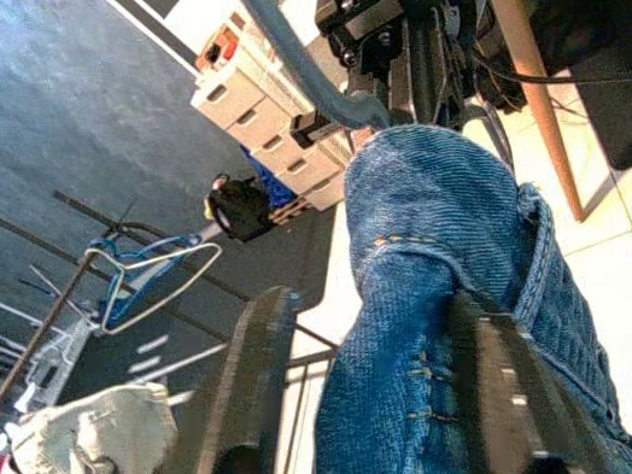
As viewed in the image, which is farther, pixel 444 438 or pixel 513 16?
pixel 513 16

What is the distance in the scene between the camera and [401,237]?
0.117 metres

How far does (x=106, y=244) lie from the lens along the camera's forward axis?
105.7 centimetres

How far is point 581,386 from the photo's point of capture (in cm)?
14.1

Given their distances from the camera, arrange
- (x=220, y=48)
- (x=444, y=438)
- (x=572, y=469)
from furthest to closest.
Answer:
(x=220, y=48) > (x=444, y=438) > (x=572, y=469)

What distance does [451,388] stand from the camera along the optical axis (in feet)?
0.304

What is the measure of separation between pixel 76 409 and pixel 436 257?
90.6cm

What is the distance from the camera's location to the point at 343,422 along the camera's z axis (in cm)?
10.0

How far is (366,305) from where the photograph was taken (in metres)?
0.111

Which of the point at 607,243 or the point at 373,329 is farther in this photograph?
the point at 607,243

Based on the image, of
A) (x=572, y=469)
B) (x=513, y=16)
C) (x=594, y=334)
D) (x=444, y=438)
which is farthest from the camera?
(x=513, y=16)

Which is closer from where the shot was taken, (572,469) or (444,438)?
(572,469)

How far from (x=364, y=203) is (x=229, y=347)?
6.2cm

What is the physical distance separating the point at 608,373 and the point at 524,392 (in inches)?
4.55

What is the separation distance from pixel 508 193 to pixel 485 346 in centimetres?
6.4

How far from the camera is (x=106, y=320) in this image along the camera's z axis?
110.0 cm

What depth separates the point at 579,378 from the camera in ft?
0.461

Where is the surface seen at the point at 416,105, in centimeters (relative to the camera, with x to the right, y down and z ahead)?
(3.3, -4.3, 15.9)

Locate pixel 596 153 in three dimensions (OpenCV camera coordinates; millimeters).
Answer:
(720, -214, 1206)

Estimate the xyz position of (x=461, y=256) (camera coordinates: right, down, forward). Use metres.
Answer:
(0.034, 0.004, 0.113)

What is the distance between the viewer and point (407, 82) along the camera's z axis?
6.43 inches

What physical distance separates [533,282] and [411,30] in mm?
102
